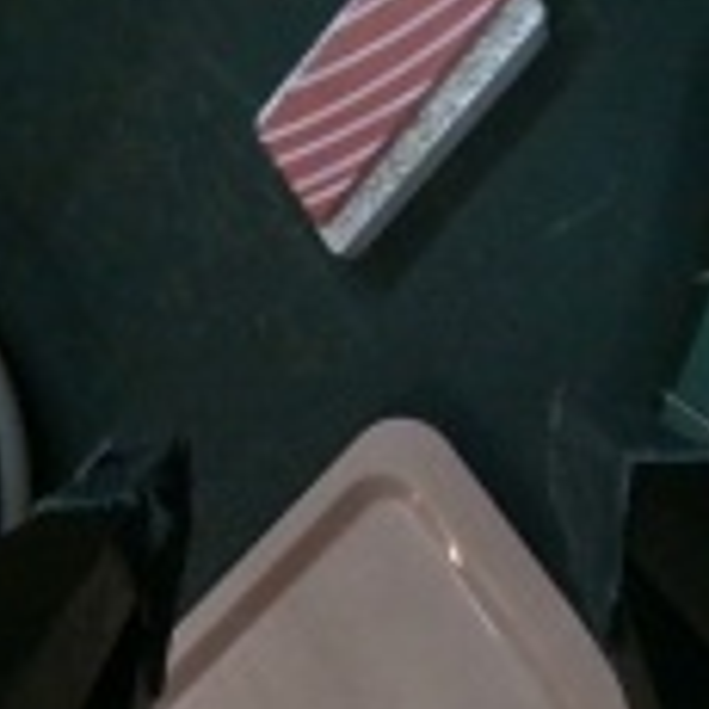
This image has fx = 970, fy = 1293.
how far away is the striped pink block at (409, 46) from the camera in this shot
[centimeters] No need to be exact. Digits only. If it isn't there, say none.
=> 24
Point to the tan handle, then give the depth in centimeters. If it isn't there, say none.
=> none
